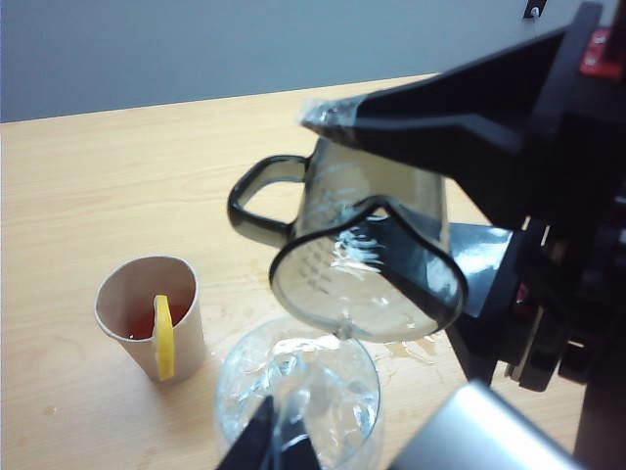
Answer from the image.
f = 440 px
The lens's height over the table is thirty-seven centimetres.
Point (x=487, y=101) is thirty centimetres above the table.
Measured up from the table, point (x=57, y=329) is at zero centimetres.
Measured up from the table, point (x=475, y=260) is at twenty-four centimetres.
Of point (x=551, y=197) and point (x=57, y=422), point (x=57, y=422) is lower.
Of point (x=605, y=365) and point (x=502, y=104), point (x=502, y=104) is higher.
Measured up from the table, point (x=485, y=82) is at thirty-one centimetres.
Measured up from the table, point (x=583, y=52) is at thirty-two centimetres.
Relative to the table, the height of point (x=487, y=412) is thirty centimetres.
